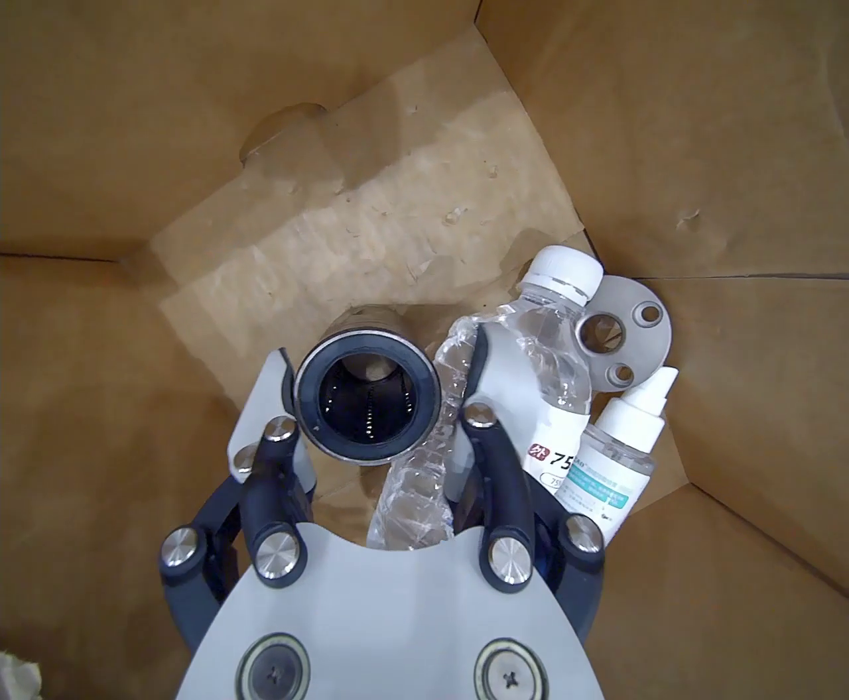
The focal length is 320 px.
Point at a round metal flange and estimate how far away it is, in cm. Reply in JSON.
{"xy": [630, 331], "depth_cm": 14.2}
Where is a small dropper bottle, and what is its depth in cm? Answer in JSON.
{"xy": [620, 458], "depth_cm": 15.1}
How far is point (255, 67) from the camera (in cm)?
11.9
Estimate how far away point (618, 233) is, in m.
0.149
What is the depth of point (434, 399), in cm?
11.3
